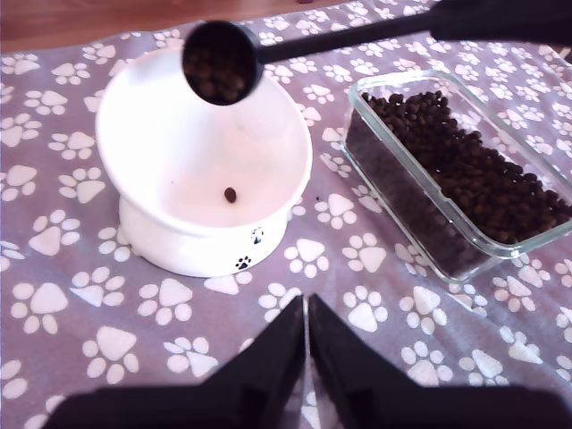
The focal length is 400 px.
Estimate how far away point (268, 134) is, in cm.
28.3
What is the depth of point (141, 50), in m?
0.401
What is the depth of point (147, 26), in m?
0.440
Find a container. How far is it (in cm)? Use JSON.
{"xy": [173, 149], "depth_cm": 27.1}
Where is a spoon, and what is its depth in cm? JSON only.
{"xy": [225, 58], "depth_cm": 22.8}
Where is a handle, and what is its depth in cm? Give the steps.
Location: (404, 26)
Edge pixels: (258, 56), (446, 17)
Size in the image = √((446 − 258)² + (56 − 17)²) = 192 px
Physical size ≈ 10.0 cm
Depth = focal length × physical size / size in the image = 400 × 10.0 / 192 = 20.8 cm
